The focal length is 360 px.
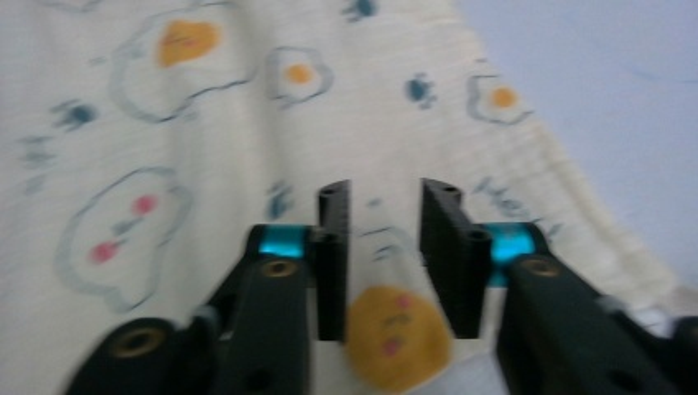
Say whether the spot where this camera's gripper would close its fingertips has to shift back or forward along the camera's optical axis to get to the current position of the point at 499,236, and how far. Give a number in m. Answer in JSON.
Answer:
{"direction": "back", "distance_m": 0.036}

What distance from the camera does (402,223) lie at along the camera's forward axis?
5.44 inches

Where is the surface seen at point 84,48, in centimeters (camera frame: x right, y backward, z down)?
(-14.2, -19.1, -8.0)

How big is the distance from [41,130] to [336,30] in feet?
0.494

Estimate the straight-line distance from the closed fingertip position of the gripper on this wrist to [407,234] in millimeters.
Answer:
28

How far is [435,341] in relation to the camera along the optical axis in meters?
0.119

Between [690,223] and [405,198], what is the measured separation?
105 millimetres

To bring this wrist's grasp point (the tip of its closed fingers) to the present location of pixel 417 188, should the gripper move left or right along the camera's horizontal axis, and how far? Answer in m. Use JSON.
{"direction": "right", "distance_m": 0.019}

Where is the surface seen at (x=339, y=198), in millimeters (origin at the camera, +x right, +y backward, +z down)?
(-2, -91, 0)

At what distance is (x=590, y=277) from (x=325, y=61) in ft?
0.476

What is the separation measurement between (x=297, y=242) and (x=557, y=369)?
0.168 ft

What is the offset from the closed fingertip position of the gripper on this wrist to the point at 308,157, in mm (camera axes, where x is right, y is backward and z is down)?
(-26, -41, -24)

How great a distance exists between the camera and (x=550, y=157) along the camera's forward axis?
0.147 metres

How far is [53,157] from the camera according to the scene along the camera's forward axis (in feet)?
0.529

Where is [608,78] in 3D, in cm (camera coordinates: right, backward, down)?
(11.9, -16.2, -5.4)

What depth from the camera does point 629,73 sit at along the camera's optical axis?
0.534 ft

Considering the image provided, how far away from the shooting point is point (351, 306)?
0.126 metres

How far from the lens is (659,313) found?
11.9 cm

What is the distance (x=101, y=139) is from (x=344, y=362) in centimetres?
14.7

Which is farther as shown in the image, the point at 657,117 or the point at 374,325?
the point at 657,117

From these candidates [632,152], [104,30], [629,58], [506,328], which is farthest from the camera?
[104,30]

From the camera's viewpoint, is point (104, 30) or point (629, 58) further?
point (104, 30)

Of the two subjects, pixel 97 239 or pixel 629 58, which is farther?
pixel 629 58

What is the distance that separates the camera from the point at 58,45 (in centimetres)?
19.3

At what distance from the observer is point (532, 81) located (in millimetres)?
164

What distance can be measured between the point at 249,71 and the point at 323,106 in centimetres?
4.4

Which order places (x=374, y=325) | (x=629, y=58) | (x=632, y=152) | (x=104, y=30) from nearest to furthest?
(x=374, y=325) → (x=632, y=152) → (x=629, y=58) → (x=104, y=30)
